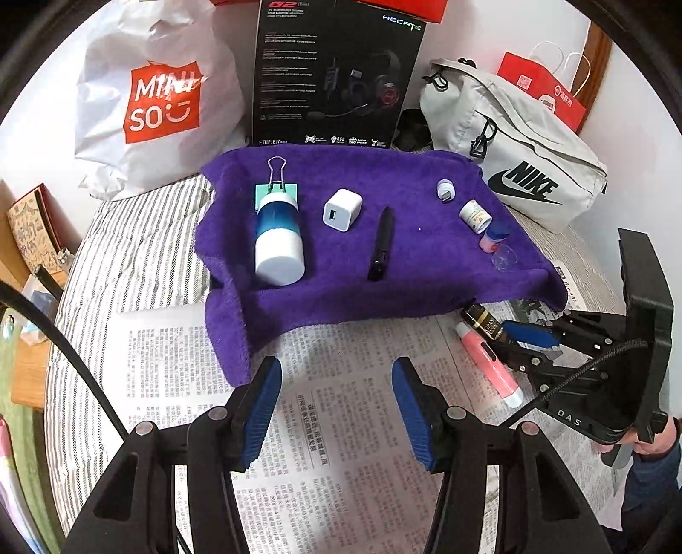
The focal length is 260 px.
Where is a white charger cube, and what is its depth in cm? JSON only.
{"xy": [342, 210], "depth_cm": 22.0}
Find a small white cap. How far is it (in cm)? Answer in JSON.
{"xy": [446, 190], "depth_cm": 29.0}
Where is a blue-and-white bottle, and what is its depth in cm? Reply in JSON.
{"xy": [278, 239], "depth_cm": 17.7}
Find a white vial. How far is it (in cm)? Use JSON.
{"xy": [475, 215], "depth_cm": 26.0}
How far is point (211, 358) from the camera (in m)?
0.161
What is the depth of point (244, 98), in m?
0.245
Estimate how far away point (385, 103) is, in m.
0.289
